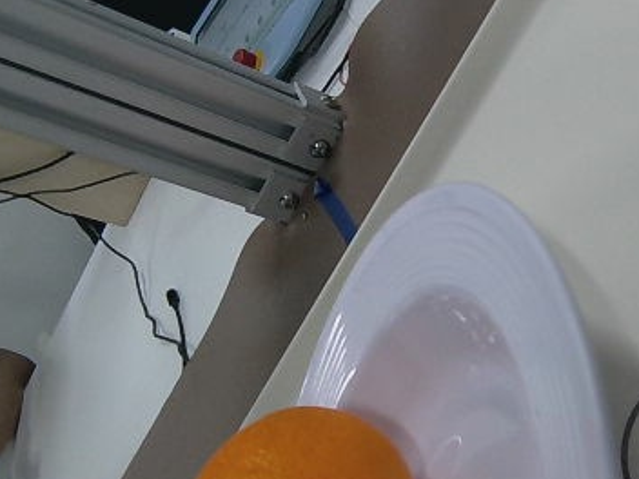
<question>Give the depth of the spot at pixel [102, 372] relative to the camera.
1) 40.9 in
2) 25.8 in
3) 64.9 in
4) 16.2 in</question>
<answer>1)</answer>
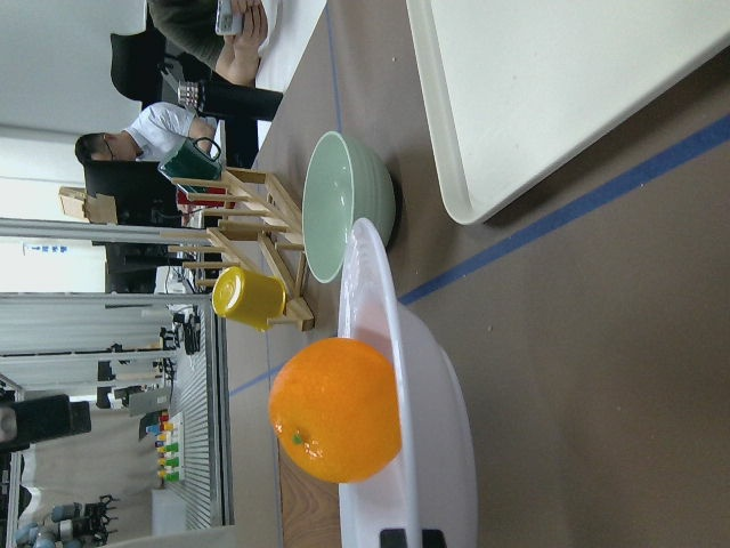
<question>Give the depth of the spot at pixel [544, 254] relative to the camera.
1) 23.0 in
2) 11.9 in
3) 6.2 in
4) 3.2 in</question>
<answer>2)</answer>
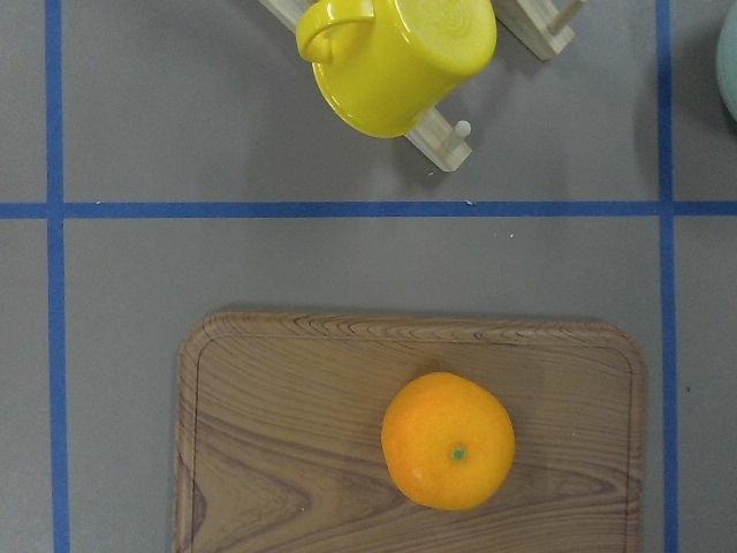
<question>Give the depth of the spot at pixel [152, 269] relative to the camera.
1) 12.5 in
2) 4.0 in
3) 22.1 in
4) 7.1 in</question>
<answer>1)</answer>
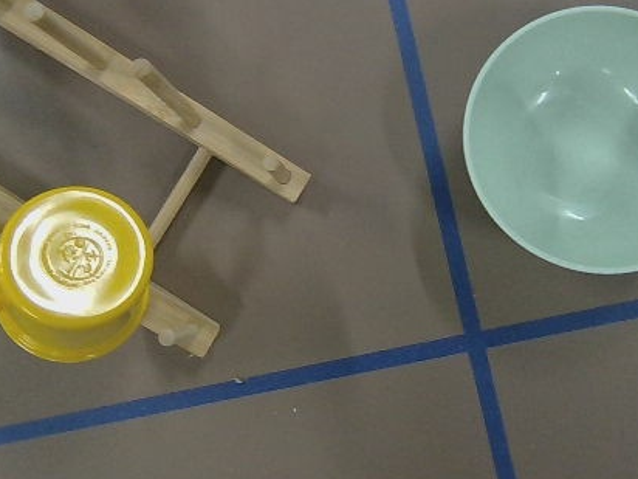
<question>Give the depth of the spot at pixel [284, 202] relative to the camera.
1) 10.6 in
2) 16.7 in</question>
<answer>2)</answer>
